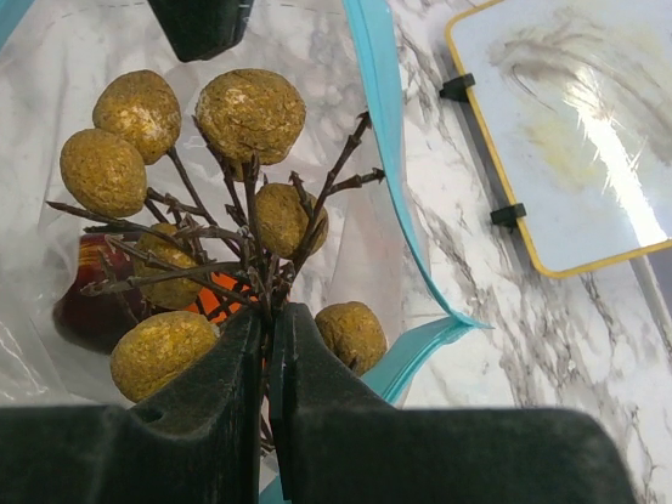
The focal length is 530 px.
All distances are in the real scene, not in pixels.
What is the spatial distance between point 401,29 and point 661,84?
257 millimetres

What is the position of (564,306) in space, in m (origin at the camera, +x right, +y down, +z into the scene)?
(0.223, 0.054, 0.532)

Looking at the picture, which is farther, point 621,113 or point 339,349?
point 621,113

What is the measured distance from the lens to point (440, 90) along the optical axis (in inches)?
21.76

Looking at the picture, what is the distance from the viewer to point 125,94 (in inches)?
5.06

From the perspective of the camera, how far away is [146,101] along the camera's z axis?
130 millimetres

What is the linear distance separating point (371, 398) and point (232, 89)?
0.076m

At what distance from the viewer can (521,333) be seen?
495 millimetres

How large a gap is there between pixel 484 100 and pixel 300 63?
0.190m

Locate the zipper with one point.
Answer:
(376,61)

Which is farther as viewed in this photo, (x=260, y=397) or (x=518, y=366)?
(x=518, y=366)

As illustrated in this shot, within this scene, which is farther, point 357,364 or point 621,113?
point 621,113

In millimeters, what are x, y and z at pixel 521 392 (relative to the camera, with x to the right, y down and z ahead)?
(160, 123, 470)

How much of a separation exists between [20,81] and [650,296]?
64.9 cm

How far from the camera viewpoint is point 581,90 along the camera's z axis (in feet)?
1.695

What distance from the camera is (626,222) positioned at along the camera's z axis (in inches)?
18.99

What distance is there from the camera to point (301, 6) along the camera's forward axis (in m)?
0.528

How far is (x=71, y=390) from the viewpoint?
31.7 centimetres
